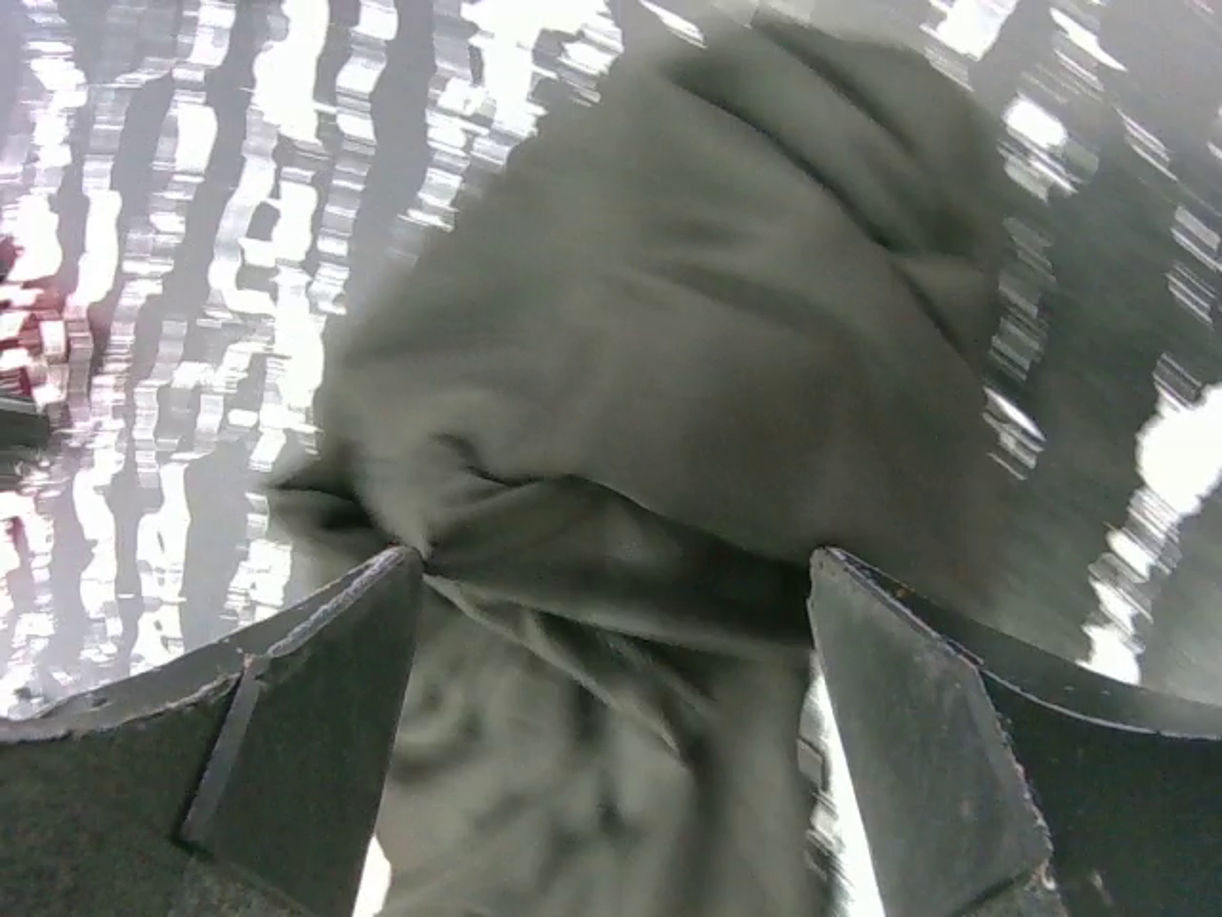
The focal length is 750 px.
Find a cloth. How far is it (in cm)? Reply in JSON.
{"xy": [680, 363], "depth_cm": 15.6}
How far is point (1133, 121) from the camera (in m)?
0.171
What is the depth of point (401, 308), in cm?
18.8
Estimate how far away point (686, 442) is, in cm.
15.4
